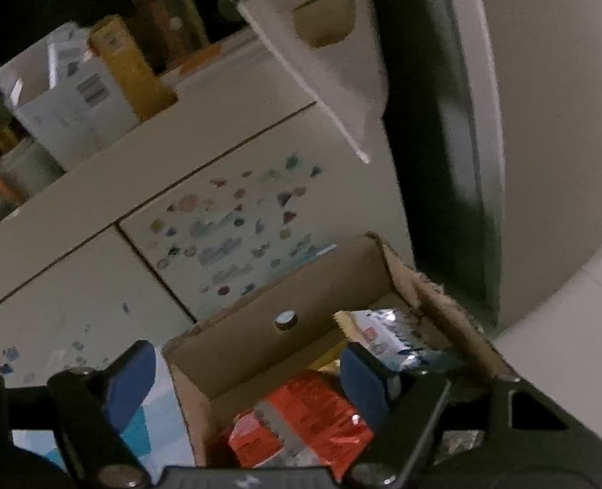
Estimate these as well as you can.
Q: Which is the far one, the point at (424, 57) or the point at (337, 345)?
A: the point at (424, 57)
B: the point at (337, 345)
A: A
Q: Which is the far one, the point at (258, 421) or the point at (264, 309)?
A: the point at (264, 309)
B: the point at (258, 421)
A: A
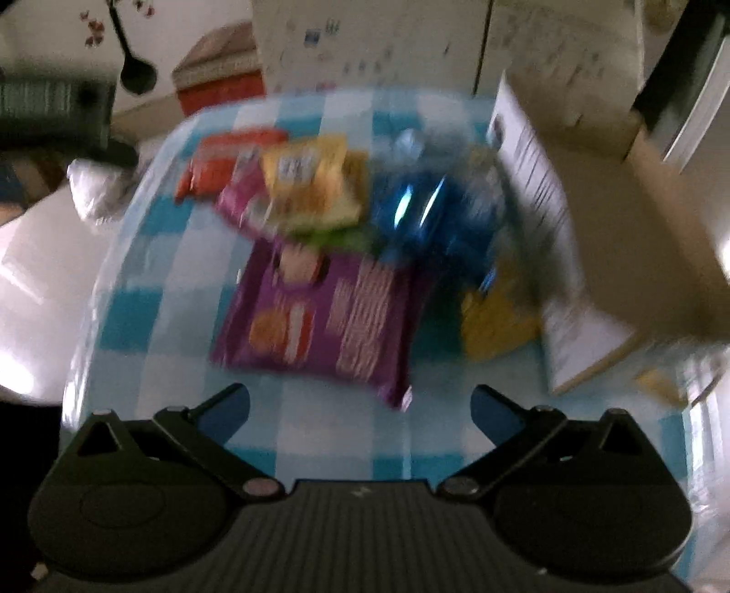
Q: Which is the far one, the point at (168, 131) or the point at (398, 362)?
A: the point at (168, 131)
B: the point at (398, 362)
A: A
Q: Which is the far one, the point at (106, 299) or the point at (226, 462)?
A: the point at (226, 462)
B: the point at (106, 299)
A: B
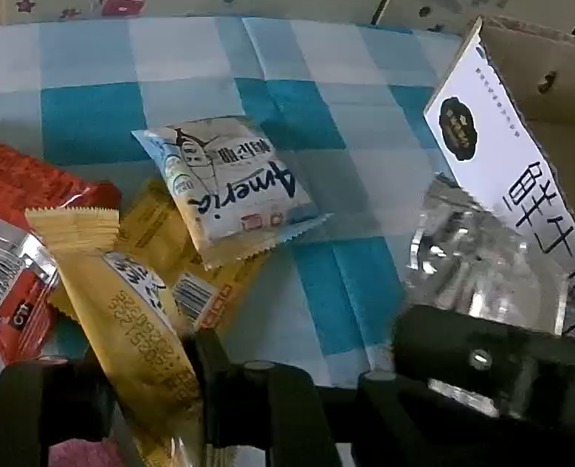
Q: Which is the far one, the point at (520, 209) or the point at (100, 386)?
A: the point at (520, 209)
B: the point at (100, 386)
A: A
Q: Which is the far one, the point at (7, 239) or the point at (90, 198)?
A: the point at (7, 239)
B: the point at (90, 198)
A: B
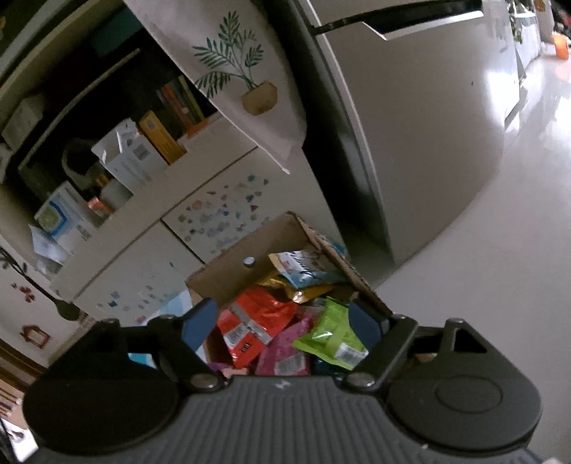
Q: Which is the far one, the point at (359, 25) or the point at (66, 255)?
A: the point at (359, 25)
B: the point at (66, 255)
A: B
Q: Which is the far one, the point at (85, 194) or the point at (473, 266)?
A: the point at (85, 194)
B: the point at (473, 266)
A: B
